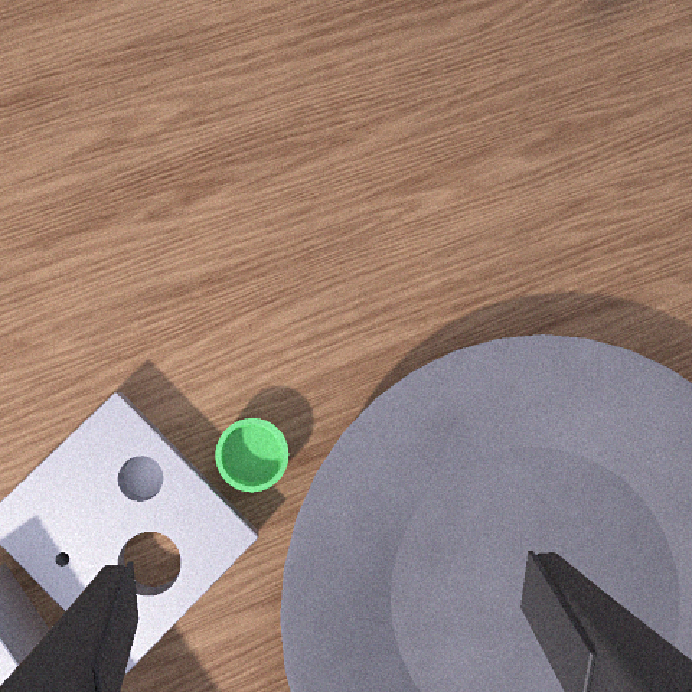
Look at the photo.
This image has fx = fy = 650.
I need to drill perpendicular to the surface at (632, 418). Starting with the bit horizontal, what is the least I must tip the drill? around 69°
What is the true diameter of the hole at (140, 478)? around 0.019 meters
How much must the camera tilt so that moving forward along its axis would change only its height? around 10°
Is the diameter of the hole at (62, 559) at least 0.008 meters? no
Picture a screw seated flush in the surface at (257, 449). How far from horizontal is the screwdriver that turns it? around 90°
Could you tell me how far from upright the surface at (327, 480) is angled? around 71°
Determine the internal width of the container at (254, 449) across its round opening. around 0.026 meters
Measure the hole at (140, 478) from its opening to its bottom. around 0.014 meters
